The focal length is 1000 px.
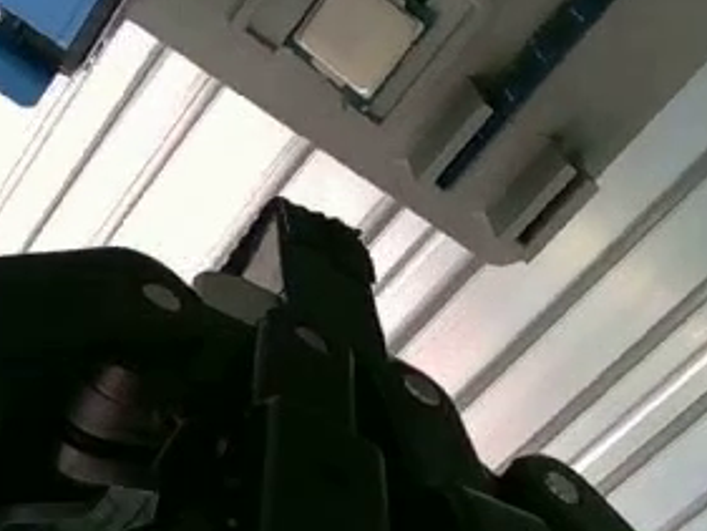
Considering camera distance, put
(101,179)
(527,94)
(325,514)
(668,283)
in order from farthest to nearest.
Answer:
1. (668,283)
2. (101,179)
3. (527,94)
4. (325,514)

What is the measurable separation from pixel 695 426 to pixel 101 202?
0.852 feet

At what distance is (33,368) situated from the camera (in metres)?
0.094

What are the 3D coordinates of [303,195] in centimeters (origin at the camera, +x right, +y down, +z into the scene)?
(-1.9, -2.6, 37.1)

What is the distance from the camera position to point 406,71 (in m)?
0.335

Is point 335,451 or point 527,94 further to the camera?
point 527,94

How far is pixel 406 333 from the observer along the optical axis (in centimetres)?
40.2

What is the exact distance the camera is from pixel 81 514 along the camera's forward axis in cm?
10.0

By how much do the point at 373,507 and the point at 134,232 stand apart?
298 mm

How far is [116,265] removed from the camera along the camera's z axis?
0.370ft

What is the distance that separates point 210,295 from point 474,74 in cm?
23.1

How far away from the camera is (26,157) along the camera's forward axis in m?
0.358

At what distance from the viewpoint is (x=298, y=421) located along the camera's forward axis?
0.318 ft

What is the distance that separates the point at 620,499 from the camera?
0.444 meters

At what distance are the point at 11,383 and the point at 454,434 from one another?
0.182 feet

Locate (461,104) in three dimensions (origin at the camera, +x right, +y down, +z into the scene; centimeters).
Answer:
(3.5, -5.3, 34.0)

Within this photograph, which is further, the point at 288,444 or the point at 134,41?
the point at 134,41

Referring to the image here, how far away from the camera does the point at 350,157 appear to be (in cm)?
35.7

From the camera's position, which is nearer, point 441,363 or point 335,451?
point 335,451

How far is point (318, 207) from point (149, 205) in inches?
2.47

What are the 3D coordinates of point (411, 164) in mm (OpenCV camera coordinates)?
(19, -34, 351)

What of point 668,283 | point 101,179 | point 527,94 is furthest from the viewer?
point 668,283
